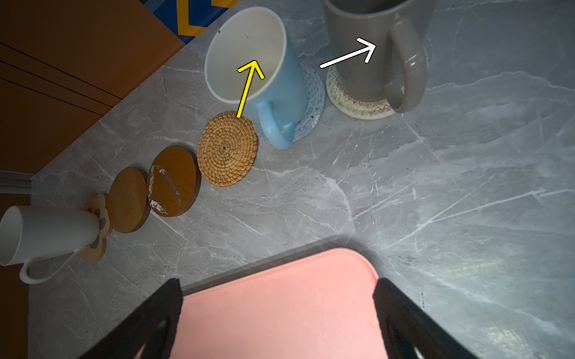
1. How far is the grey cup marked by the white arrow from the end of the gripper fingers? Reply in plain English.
It measures 16.2 cm.
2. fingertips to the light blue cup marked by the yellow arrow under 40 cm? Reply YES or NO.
YES
